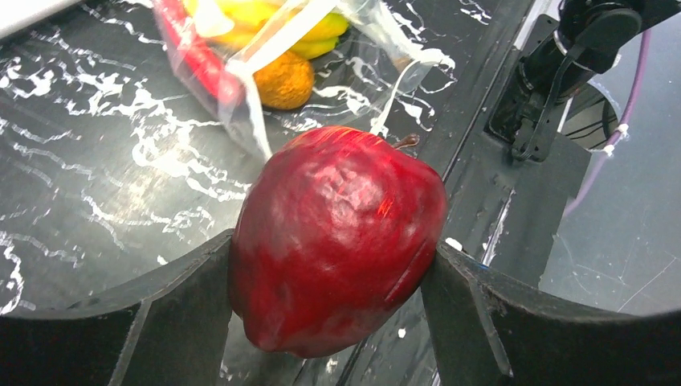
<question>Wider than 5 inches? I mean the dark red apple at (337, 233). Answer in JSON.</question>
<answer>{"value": false}</answer>
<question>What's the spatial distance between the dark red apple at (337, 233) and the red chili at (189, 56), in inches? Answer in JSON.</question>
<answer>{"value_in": 10.3}</answer>
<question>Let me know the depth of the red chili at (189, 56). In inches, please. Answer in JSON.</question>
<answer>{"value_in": 11.5}</answer>
